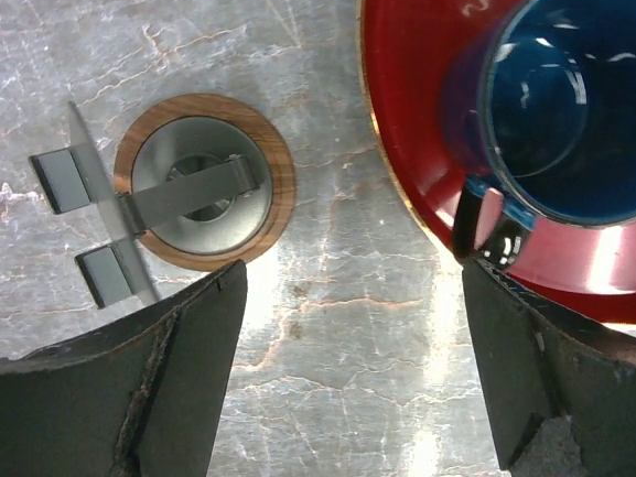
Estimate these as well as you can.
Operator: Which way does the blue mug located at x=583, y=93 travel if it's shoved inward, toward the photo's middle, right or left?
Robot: left
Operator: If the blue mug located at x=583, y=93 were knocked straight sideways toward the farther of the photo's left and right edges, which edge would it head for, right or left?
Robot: left
